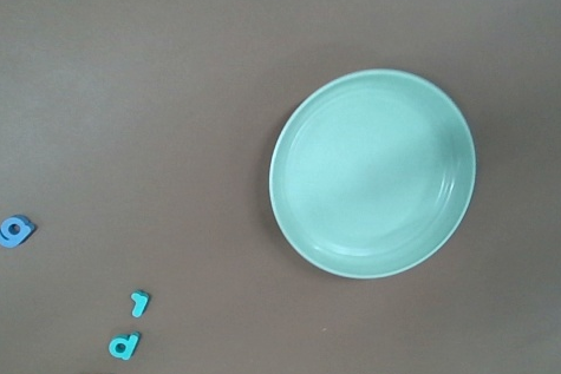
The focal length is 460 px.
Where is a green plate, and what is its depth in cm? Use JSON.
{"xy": [373, 161], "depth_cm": 44.5}
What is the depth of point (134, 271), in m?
0.461
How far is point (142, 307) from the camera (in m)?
0.466
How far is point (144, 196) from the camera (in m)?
0.440
